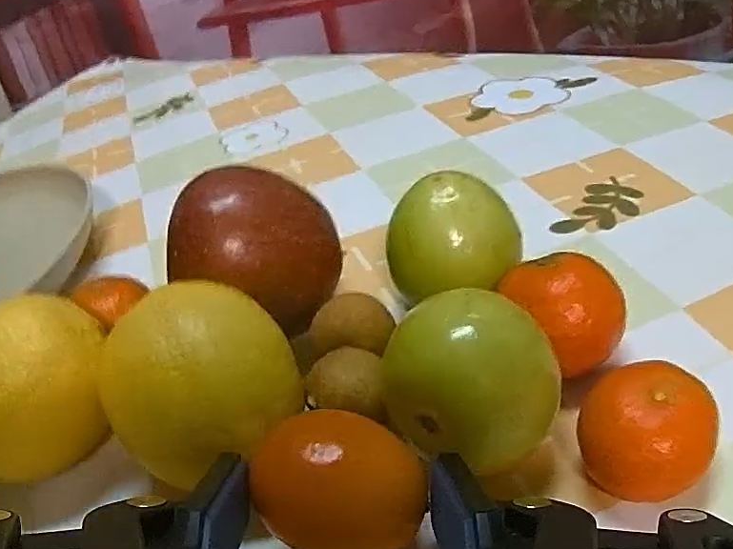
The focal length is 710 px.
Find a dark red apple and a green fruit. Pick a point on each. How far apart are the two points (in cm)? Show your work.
Dark red apple: at (248, 229), depth ≈ 22.2 cm
Green fruit: at (470, 371), depth ≈ 16.7 cm
Gap across the image ≈ 7.2 cm
Depth gap = 22.2 - 16.7 = 5.5 cm
Total distance = sqrt(gap across the image^2 + depth gap^2) = sqrt(7.2^2 + 5.5^2) = 9.1 cm
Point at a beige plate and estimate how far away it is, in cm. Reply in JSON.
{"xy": [10, 233], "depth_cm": 37.2}
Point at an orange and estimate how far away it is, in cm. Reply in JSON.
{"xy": [645, 431], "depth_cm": 15.8}
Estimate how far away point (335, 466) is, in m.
0.140
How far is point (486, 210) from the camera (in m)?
0.222
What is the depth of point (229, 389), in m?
0.180
